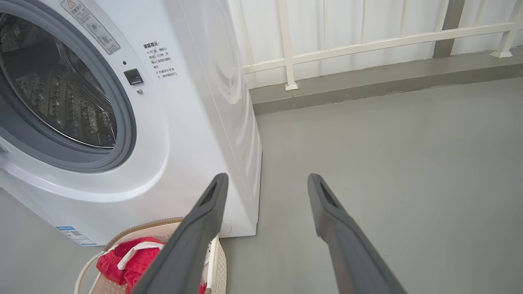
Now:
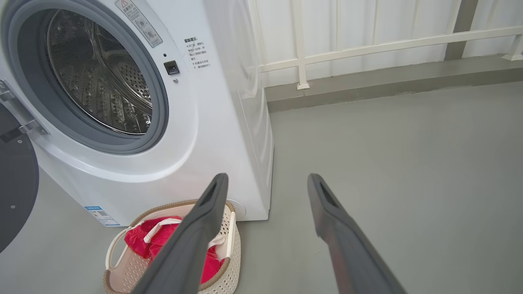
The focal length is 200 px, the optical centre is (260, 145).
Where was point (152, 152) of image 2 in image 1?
[122, 169]
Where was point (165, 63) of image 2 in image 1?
[125, 72]
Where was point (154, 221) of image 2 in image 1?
[129, 244]
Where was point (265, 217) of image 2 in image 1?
[253, 232]
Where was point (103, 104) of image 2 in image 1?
[73, 114]
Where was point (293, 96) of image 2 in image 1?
[281, 98]
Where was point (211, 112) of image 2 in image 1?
[182, 125]
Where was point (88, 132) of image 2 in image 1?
[51, 149]
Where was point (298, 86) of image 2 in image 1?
[286, 87]
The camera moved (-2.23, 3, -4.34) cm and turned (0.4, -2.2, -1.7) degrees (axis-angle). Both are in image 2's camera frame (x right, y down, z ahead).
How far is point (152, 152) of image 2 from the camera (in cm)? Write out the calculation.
Same point in image 1: (122, 169)
Lens distortion: small
Corrected for the turn = (122, 169) rotated by (-0.4, 2.2, 1.7) degrees = (132, 166)
Disparity in x = 132 - 152 = -20 px
Pixels from centre = 132 - 260 = -128 px
Depth = (focal length × move right - pixels from centre × move ahead) / disparity = (200 × (-2.23) - (-128) × (-4.34)) / (-20) = (-446 - 555.52) / (-20) = -1001.52 / (-20) = 50.1 cm
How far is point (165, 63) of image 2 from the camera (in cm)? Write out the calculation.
Same point in image 1: (125, 72)
Lens distortion: small
Corrected for the turn = (125, 72) rotated by (-0.4, 2.2, 1.7) degrees = (138, 72)
Disparity in x = 138 - 165 = -27 px
Pixels from centre = 138 - 260 = -122 px
Depth = (focal length × move right - pixels from centre × move ahead) / disparity = (200 × (-2.23) - (-122) × (-4.34)) / (-27) = (-446 - 529.48) / (-27) = -975.48 / (-27) = 36.1 cm
